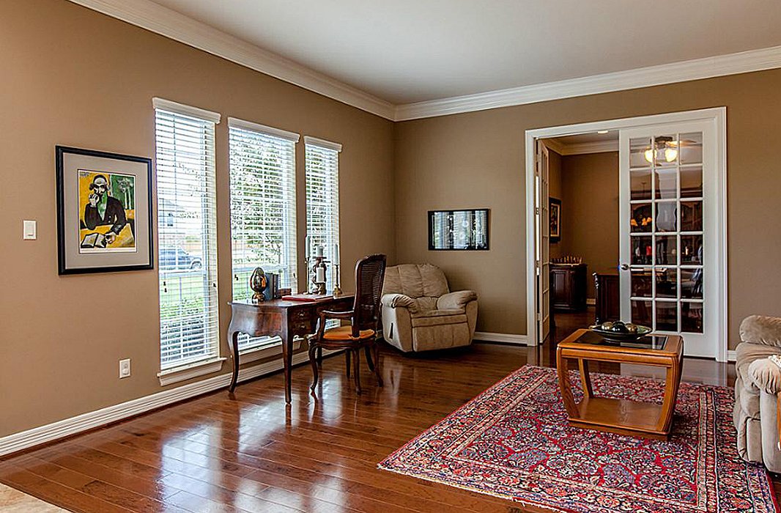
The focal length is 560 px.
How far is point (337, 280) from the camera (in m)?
6.18
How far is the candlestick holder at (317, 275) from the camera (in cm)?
503.1
